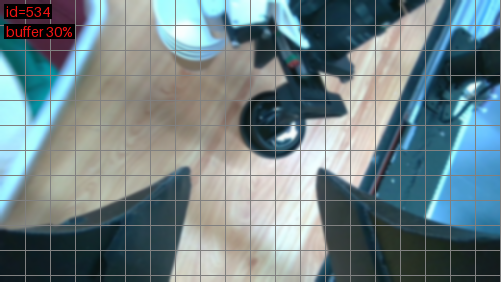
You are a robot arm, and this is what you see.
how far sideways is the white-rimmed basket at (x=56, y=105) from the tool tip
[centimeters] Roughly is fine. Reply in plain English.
Close to 21 cm left.
